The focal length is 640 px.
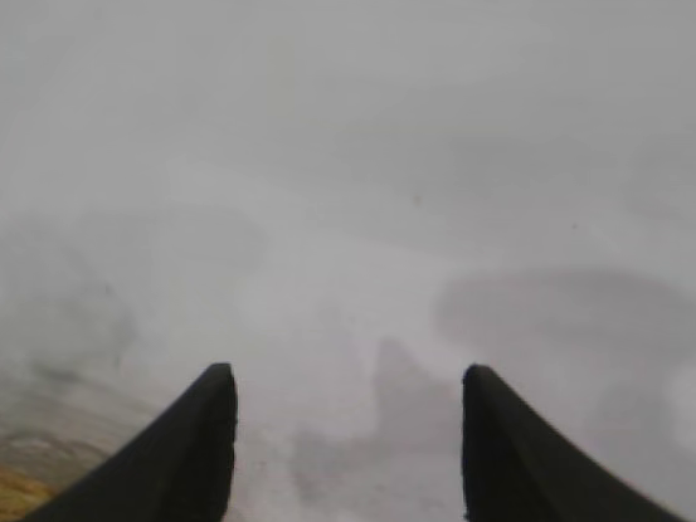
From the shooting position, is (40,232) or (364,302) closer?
(364,302)

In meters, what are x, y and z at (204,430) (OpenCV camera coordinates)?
(-0.021, 0.025, 0.097)

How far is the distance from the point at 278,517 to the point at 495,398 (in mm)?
201

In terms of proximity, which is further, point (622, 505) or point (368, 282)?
point (368, 282)

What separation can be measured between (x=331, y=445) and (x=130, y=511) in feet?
0.693

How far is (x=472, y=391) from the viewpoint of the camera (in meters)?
0.112

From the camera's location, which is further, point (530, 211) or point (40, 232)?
point (40, 232)

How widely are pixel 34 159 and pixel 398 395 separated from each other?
0.246 metres

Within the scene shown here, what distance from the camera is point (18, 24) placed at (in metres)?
0.394

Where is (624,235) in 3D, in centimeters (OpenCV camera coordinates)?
(10.9, -1.0, 25.6)

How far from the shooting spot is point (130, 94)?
1.161 feet

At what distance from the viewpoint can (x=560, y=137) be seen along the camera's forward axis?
27.2 cm

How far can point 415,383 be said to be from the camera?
27.2 centimetres

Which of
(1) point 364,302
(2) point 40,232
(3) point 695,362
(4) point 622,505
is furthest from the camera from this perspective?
(2) point 40,232

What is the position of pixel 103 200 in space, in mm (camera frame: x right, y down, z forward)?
(-130, -32, 345)

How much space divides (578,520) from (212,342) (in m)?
0.250

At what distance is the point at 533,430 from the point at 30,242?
0.328m

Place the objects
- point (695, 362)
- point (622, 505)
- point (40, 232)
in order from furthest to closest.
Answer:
point (40, 232) > point (695, 362) > point (622, 505)

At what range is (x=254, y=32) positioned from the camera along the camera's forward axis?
1.100ft

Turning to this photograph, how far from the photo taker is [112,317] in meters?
0.328

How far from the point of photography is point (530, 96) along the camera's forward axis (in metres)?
0.279

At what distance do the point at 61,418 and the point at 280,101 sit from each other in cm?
19.0

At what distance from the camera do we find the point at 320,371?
0.287m
